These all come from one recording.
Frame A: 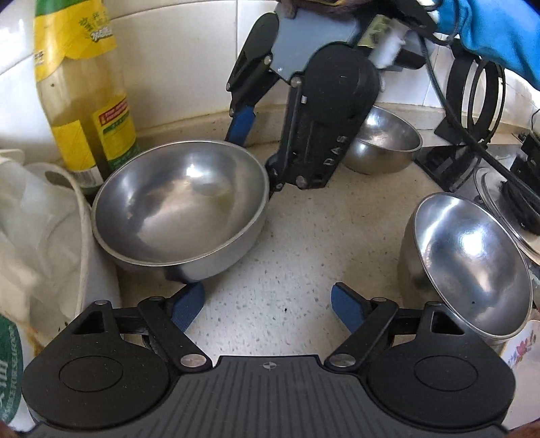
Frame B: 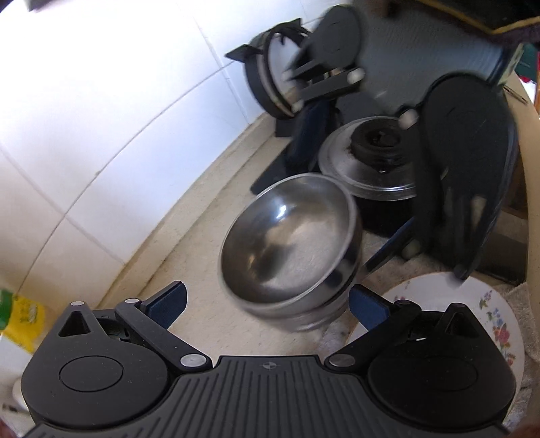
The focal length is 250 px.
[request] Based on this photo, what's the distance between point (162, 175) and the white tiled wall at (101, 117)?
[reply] approx. 10.6 centimeters
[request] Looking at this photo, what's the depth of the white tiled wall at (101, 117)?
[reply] approx. 19.9 centimeters
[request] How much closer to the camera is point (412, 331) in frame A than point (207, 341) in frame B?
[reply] 16.7 centimeters
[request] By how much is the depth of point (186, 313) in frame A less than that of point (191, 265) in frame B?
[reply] 20.6 centimeters
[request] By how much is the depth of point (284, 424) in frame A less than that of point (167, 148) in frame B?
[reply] 23.6 centimeters
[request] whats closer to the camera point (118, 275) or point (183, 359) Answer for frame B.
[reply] point (183, 359)
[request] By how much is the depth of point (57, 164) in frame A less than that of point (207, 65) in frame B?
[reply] 12.6 centimeters
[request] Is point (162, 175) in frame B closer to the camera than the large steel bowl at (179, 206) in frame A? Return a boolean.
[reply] false
